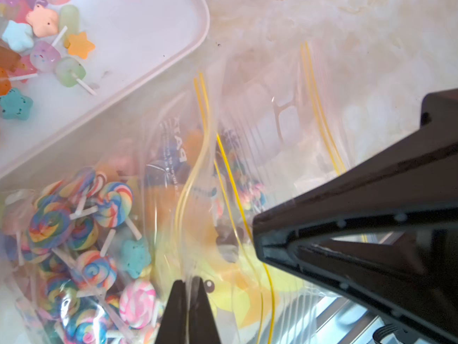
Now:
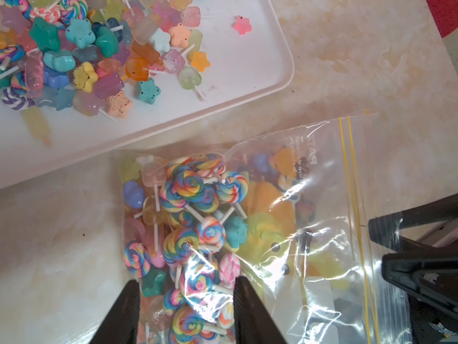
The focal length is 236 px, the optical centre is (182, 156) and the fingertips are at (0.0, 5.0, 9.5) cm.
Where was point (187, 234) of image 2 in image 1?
[57, 285]
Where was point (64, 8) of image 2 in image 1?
out of view
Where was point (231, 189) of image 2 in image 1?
[110, 209]
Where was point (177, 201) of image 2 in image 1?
[39, 248]
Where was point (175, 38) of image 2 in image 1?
[35, 27]
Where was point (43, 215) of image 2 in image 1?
out of view
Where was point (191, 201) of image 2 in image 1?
[56, 243]
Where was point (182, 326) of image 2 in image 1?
out of view
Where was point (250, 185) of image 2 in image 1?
[143, 194]
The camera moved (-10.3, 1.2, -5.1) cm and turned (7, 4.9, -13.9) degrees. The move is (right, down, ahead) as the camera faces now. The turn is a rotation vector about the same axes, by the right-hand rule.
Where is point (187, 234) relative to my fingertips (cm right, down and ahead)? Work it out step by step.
In image 1: (57, 285)
Lens distortion: small
Without the rotation = (57, 285) rotated by (-7, -4.9, 13.9) degrees = (-16, 292)
Parallax in x = -16 - 187 = -203 px
Pixels from centre = -16 - 182 = -198 px
Depth = (focal length * move right - pixels from centre * move ahead) / parallax = (236 * (-10.3) - (-198) * (-5.1)) / (-203) = (-2430.8 - 1009.8) / (-203) = -3440.6 / (-203) = 16.9 cm
Right of the camera ≈ 0.3 cm
Down from the camera ≈ 5.3 cm
From the fingertips = (right, down, depth) - fingertips = (0.3, 5.3, 16.9) - (0.0, 5.0, 9.5) = (0.3, 0.3, 7.4) cm
If I closed now, would that point be between the fingertips? no
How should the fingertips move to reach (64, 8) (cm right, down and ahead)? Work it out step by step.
In image 1: out of view, so can't triangulate
Estimated depth ≈ 20.0 cm
Right of the camera ≈ -10.1 cm
Down from the camera ≈ -11.7 cm
From the fingertips = (right, down, depth) - fingertips = (-10.1, -11.7, 20.0) - (0.0, 5.0, 9.5) = (-10.1, -16.7, 10.5) cm
If I closed now, would that point be between the fingertips? no
